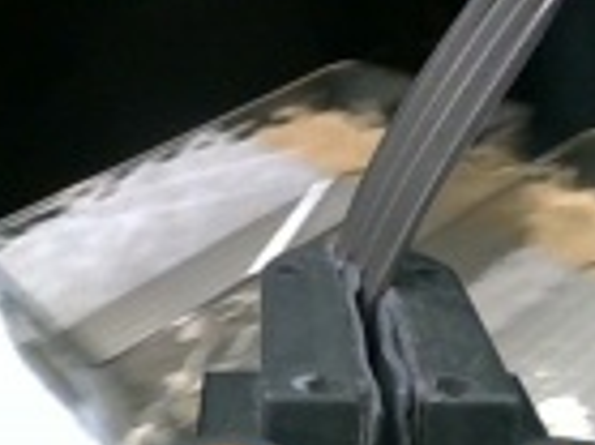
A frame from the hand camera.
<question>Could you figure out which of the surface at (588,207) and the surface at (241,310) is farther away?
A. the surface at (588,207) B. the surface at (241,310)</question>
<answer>A. the surface at (588,207)</answer>
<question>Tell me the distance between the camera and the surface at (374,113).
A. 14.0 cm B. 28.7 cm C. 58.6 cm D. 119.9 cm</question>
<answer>C. 58.6 cm</answer>
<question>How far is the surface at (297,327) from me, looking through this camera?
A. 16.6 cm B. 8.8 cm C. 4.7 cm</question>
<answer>B. 8.8 cm</answer>
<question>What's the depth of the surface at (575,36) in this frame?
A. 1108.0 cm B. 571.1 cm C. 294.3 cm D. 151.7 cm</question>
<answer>D. 151.7 cm</answer>
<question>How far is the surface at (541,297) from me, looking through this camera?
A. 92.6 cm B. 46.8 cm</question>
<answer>B. 46.8 cm</answer>
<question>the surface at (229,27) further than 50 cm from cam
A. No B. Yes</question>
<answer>B. Yes</answer>
